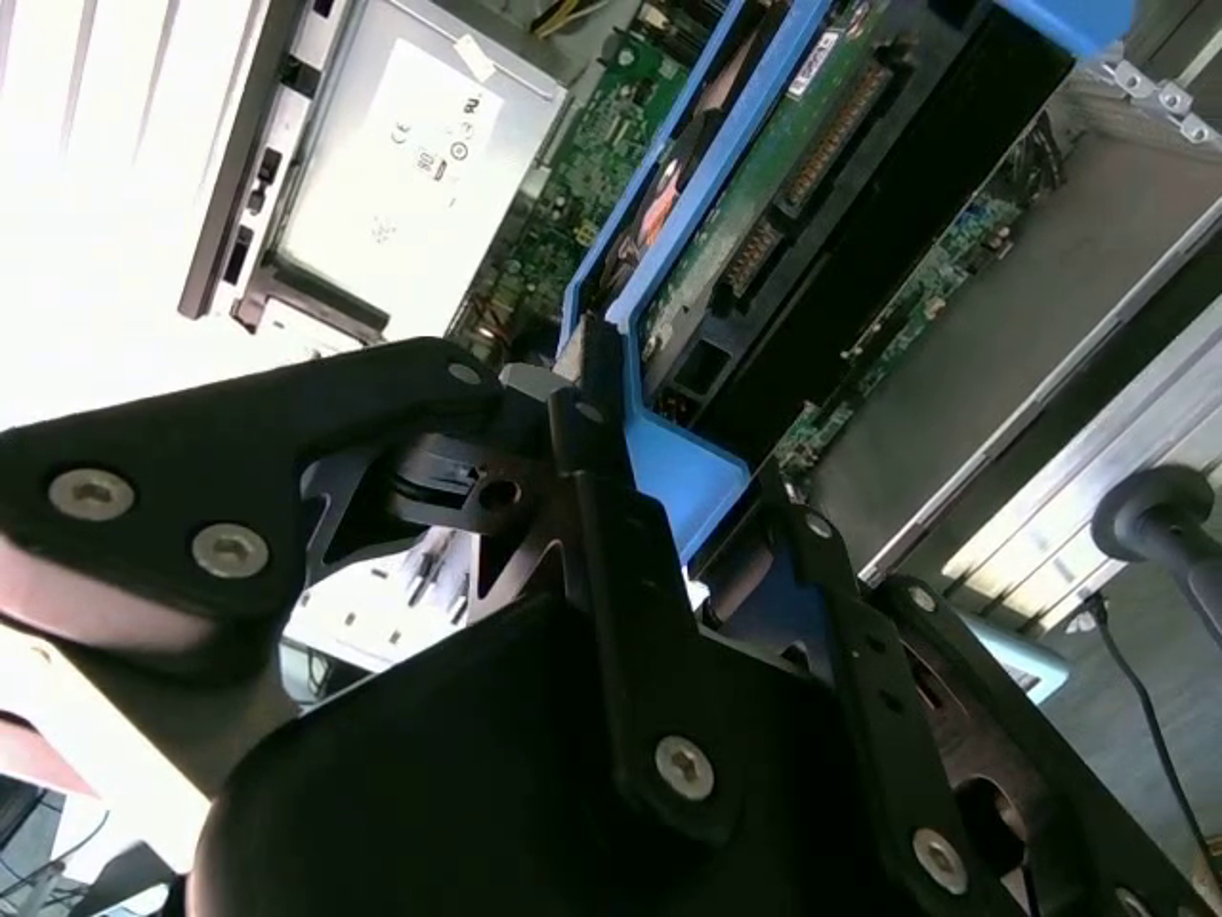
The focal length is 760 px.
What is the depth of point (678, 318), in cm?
13.9
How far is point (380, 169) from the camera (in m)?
0.294
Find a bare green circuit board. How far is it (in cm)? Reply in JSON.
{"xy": [527, 268], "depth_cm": 45.6}
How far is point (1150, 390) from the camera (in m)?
0.502
